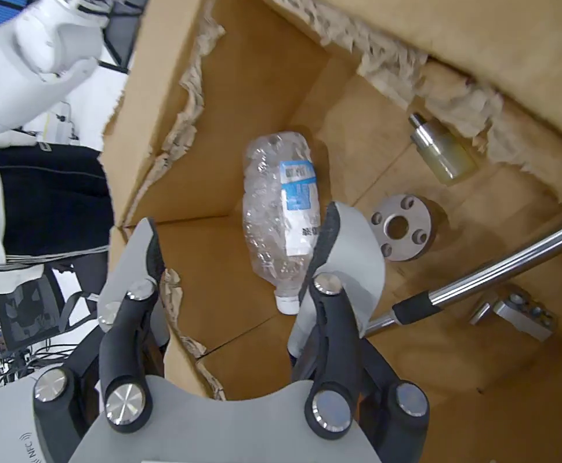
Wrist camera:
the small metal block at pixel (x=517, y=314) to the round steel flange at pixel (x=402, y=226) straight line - 92 millimetres
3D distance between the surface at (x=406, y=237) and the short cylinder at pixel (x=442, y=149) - 72 millimetres
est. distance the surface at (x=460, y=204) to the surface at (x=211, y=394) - 240 millimetres
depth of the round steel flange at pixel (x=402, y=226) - 228 millimetres
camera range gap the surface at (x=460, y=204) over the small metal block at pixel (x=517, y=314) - 38 millimetres
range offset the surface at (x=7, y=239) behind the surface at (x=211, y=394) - 303 millimetres
